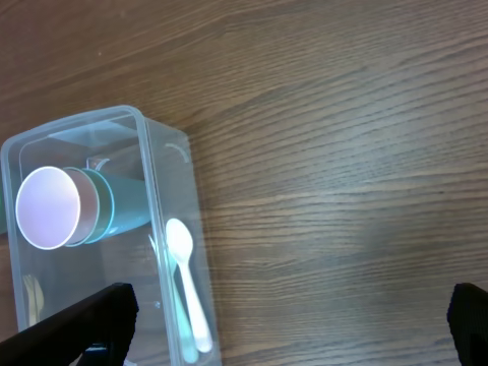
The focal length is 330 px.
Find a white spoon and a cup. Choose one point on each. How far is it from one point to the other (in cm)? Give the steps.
White spoon: pixel (179, 235), depth ≈ 38.7 cm
Cup: pixel (57, 217), depth ≈ 29.5 cm
Offset across the image ≈ 8.7 cm
Depth offset = 38.7 - 29.5 = 9.2 cm
Straight-line distance = √(offset across the image² + depth offset²) = √(8.7² + 9.2²) = 12.7 cm
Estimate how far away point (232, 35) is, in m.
0.39
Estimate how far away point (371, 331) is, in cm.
34.0
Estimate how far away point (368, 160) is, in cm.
34.4
